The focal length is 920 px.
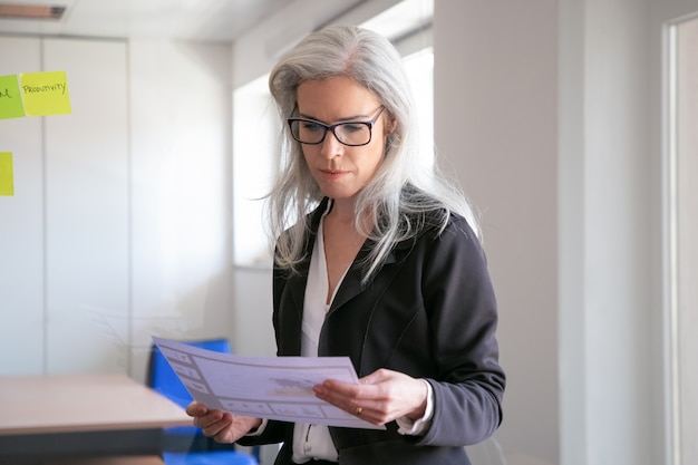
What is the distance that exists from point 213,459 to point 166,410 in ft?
0.79

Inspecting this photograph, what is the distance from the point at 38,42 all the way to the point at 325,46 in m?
1.26

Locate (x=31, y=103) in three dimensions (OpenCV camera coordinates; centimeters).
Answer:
(-81, -33, 237)

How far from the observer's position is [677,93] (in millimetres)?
2633

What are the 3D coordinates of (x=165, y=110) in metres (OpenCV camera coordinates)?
(-0.51, -0.33, 2.55)

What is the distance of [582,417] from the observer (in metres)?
2.61

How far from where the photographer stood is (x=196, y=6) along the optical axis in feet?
8.49

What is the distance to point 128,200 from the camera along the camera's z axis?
2.53m

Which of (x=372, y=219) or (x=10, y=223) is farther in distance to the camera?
(x=10, y=223)

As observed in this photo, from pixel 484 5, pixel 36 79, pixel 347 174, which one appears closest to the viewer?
pixel 347 174

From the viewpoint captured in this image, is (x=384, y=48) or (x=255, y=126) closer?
(x=384, y=48)

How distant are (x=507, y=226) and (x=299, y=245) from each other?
4.44 ft

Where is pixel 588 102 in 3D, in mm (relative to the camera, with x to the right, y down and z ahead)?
(670, -366, 2592)

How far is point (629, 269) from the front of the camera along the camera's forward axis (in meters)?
2.66

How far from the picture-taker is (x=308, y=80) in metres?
1.41

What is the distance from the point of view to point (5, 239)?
2.40 m

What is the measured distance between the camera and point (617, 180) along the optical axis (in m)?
2.64

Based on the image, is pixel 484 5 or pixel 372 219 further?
pixel 484 5

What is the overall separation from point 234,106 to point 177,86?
0.17m

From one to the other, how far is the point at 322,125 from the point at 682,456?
71.4 inches

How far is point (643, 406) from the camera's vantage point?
2.70 metres

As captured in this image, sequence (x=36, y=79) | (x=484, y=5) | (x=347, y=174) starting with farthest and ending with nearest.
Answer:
(x=484, y=5), (x=36, y=79), (x=347, y=174)

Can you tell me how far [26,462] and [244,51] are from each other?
1253 millimetres
